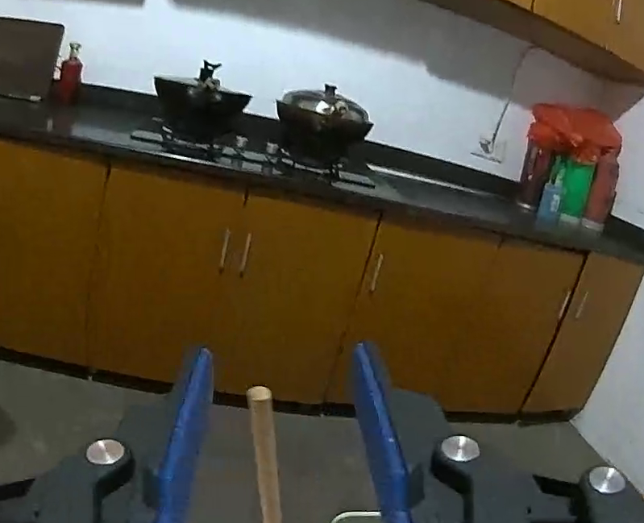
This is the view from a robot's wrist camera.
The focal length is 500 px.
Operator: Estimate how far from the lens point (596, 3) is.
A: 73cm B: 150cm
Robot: B: 150cm
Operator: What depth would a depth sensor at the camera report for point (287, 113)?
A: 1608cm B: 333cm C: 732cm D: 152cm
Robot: D: 152cm
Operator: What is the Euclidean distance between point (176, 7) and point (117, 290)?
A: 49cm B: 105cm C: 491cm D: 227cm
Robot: B: 105cm
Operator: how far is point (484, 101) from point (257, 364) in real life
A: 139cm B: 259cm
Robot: A: 139cm
